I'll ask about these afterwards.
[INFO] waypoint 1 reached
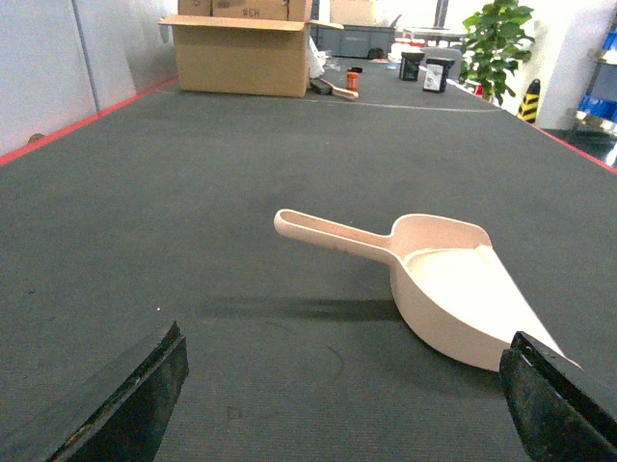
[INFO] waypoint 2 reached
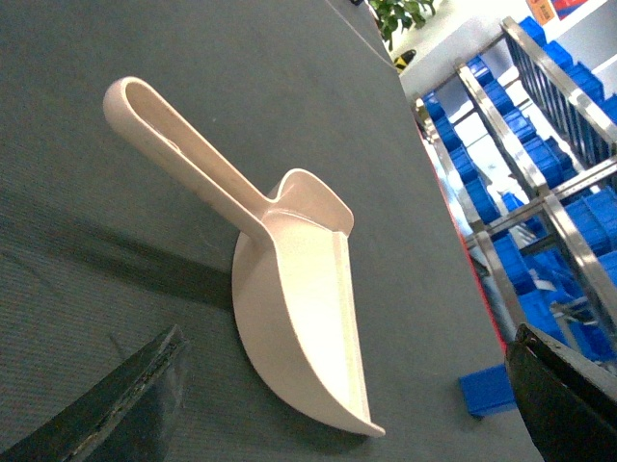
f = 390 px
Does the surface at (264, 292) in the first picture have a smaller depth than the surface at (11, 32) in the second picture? no
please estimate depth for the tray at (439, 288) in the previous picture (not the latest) 0.456 metres
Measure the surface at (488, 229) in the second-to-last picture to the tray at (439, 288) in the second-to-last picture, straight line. 0.215 metres
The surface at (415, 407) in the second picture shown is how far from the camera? 0.414 metres
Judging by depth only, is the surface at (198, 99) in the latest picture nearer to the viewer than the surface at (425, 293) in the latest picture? yes
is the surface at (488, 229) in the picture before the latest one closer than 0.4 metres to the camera no
